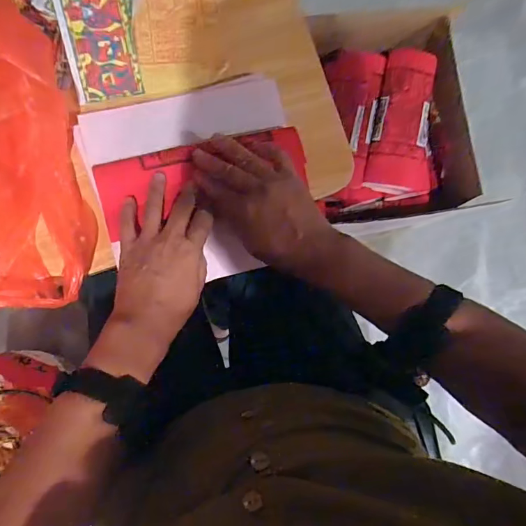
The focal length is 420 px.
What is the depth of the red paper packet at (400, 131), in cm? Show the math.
Opposite edges: (402, 48), (398, 197)
True size: about 23.8 cm
Apparent size = sqrt((402 - 398)^2 + (197 - 48)^2) = 149 px
Depth = focal length * true size / apparent size = 420 * 23.8 / 149 = 67.1 cm
